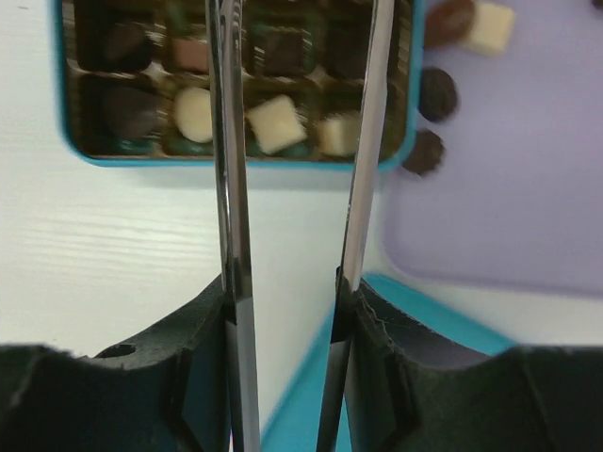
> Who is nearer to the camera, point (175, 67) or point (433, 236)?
point (175, 67)
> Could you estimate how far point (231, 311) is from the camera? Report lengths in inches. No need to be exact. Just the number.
4
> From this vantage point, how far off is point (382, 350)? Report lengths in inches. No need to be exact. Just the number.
3
